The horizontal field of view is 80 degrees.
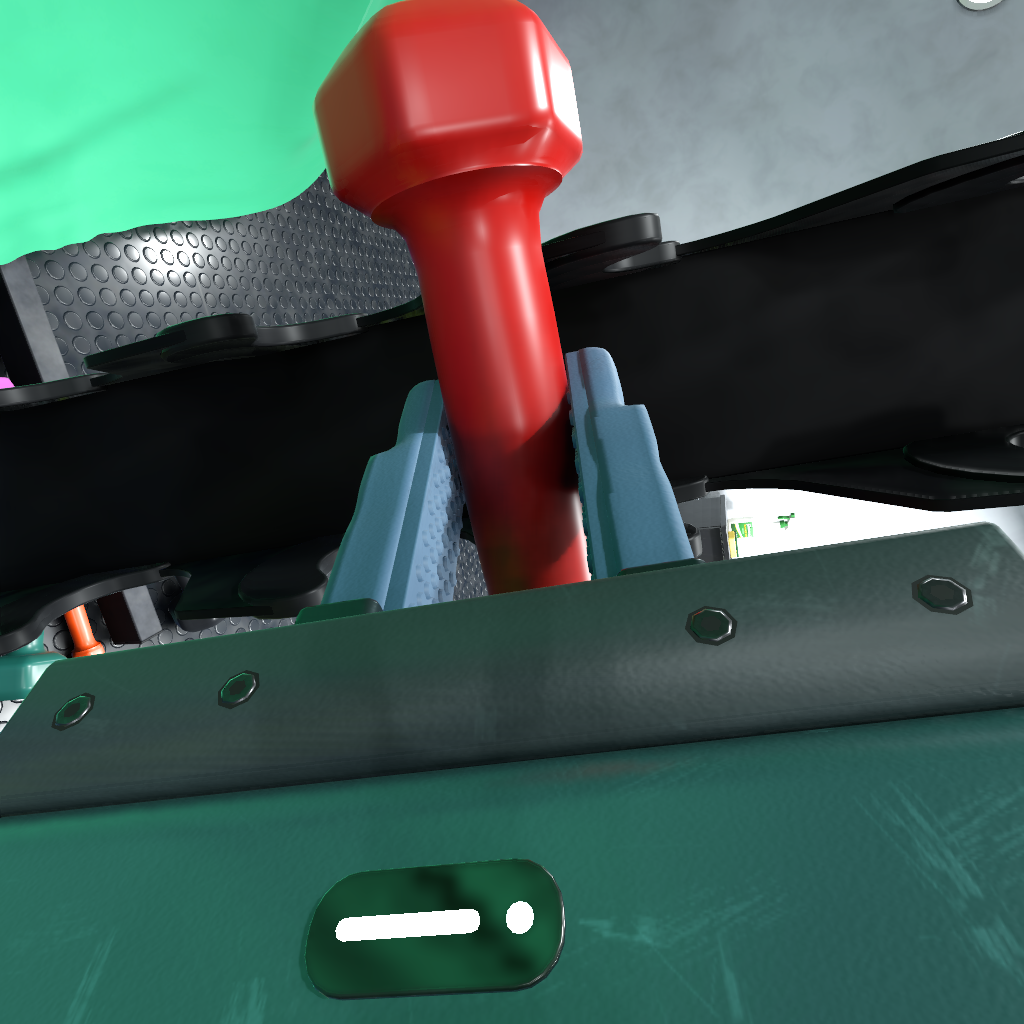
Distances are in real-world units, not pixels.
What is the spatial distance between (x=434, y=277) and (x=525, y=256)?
18 mm

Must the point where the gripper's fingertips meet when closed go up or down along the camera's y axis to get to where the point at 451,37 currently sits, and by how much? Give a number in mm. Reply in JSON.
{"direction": "up", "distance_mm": 49}

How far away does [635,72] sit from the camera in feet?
7.885

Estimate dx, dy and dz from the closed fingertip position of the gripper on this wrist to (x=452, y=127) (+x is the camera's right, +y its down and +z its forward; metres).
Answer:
(-0.011, -0.036, -0.049)

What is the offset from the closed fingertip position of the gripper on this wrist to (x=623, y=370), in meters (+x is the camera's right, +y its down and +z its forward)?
(0.039, -0.024, 0.070)

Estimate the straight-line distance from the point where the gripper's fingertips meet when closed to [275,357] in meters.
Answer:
0.129

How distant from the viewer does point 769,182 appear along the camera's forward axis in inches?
93.49

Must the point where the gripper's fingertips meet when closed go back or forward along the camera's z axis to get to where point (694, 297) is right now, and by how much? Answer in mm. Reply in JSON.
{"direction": "forward", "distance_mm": 60}

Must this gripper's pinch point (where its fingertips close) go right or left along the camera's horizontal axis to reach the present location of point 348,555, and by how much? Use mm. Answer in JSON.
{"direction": "left", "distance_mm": 28}

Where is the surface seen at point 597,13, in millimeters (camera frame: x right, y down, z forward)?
(334, -1948, 2385)

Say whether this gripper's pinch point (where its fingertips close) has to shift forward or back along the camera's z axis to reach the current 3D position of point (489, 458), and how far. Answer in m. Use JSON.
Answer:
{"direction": "back", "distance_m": 0.025}

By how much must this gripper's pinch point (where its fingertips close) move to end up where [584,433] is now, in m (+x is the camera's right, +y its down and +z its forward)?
(0.013, 0.013, -0.036)

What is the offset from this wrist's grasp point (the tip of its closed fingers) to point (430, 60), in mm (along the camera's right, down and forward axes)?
(-14, -45, -52)

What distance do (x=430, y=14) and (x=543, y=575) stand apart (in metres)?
0.101

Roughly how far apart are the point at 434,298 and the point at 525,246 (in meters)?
0.020

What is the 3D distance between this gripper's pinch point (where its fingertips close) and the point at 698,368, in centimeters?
9.6

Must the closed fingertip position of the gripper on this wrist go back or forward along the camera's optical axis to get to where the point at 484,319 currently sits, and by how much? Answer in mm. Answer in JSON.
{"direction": "back", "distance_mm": 32}

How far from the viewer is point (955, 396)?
0.208 m

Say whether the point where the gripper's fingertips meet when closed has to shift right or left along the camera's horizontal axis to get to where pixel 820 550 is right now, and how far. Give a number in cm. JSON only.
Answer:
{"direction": "right", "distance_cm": 3.1}

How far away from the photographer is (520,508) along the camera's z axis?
12.7cm
